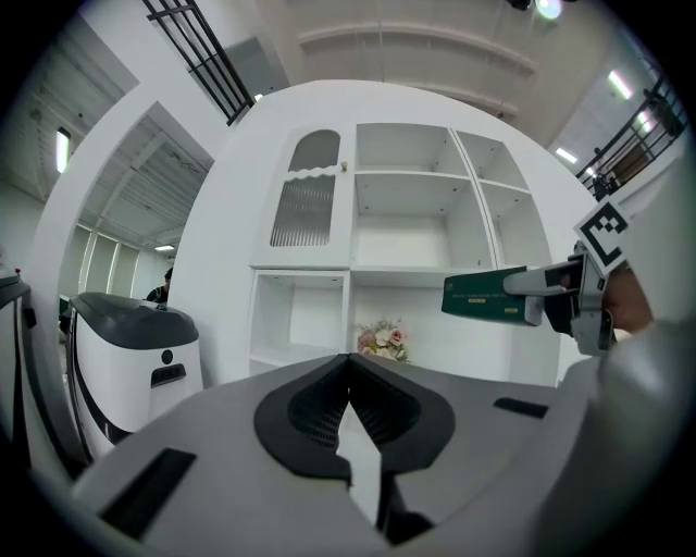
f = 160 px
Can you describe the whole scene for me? A wide fisheye view looks over a grey and black gripper towards a mostly empty white shelving unit with some flowers in it. On the right, another gripper with a black-and-white square marker holds a dark green box. On the left, a white machine with a dark top stands near an opening into another room with ceiling lights.
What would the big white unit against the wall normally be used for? Storing and displaying things
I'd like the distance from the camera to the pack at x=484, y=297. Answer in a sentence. The camera is 7.9 in from the pack at x=484, y=297.
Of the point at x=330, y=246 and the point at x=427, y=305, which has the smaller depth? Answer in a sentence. The closer one is the point at x=330, y=246.
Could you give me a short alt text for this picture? A fisheye view of a gripper holding a dark green box in front of a white shelving unit.
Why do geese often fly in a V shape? Flying in a V lets each bird save energy by using the lift from the air behind the one ahead.
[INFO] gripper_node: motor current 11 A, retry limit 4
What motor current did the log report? 11 A
